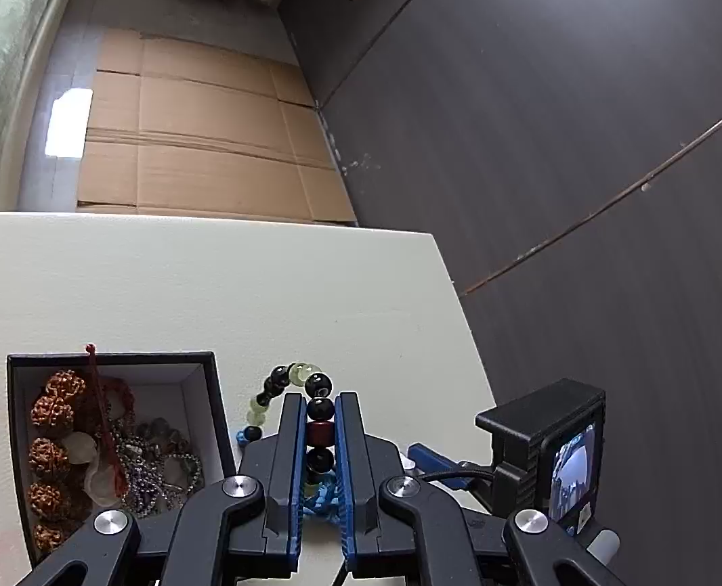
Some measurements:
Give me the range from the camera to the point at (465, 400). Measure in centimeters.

36.4cm.

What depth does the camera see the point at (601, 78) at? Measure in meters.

0.567m.

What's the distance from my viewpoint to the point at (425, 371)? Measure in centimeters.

35.1cm.

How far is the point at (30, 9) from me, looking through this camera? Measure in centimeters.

28.9cm.

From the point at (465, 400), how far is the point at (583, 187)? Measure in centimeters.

47.1cm.

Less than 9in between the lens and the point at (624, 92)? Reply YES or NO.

NO.

